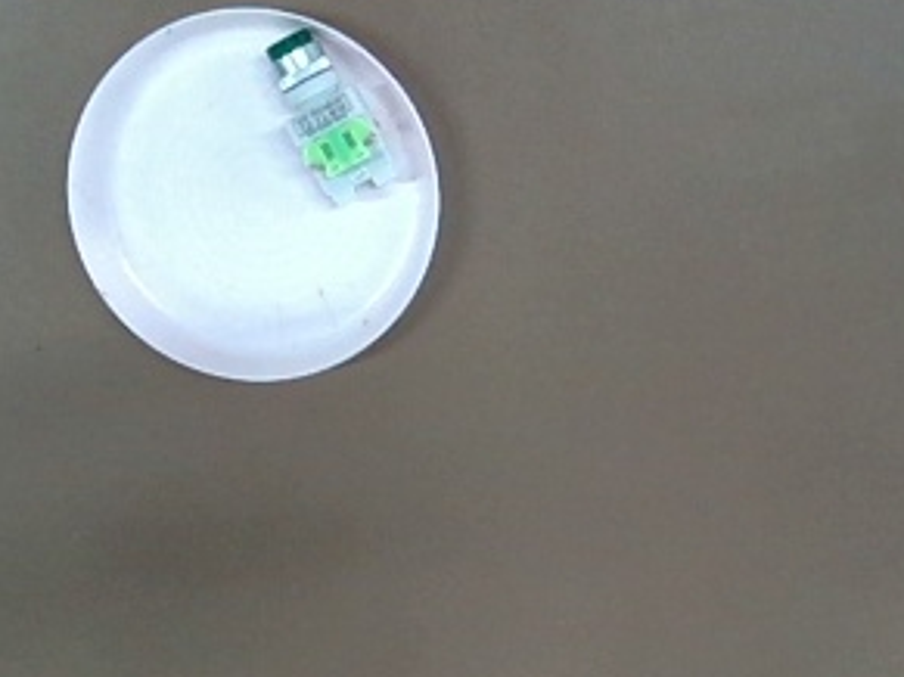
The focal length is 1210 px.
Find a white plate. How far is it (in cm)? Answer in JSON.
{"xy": [209, 237], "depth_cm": 61.5}
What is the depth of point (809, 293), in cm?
61.1
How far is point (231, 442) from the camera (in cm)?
64.2
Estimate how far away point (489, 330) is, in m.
0.623
